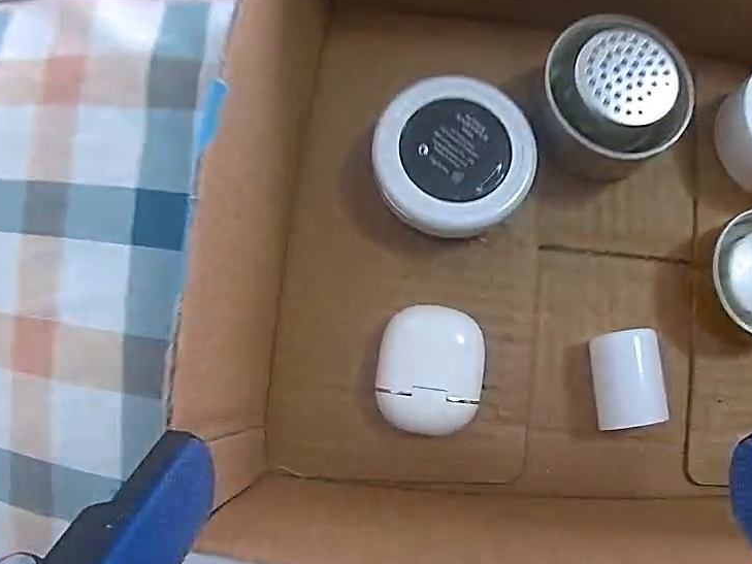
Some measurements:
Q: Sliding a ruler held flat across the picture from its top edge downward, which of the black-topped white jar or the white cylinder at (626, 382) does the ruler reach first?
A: the black-topped white jar
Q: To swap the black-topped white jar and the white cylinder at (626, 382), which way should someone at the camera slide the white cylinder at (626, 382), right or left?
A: left
